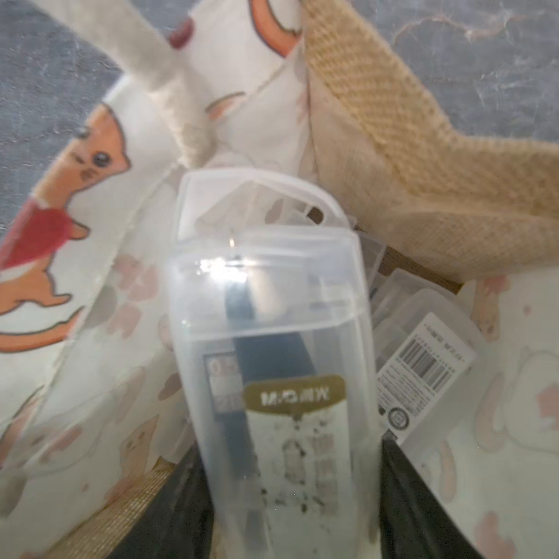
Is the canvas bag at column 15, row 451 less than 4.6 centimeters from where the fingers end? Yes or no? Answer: no
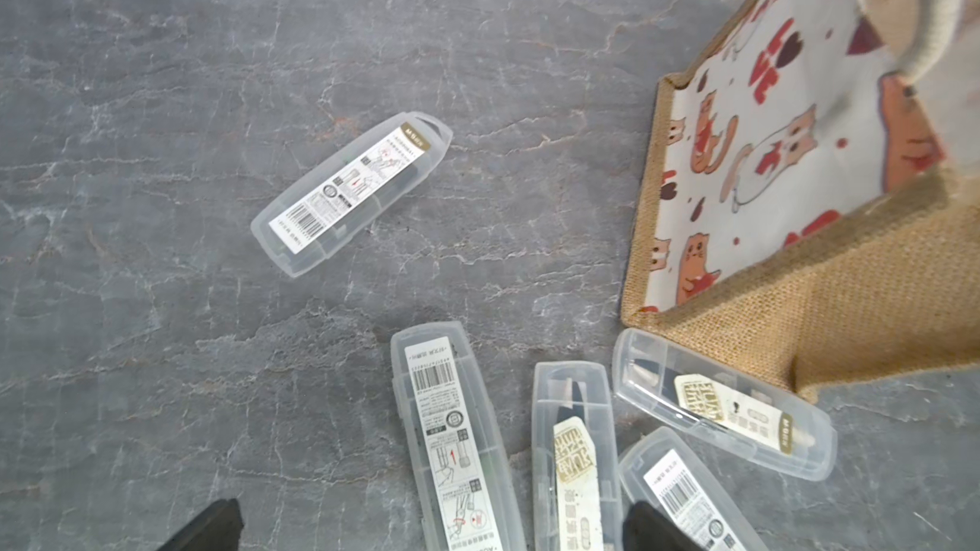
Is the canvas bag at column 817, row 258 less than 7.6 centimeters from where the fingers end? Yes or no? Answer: no
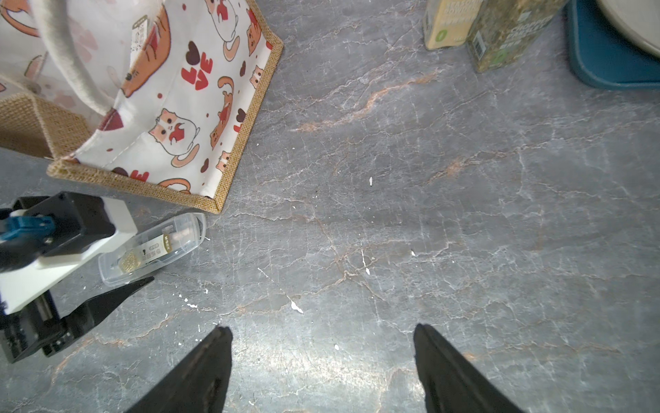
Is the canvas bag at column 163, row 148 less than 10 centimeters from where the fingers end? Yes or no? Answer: no
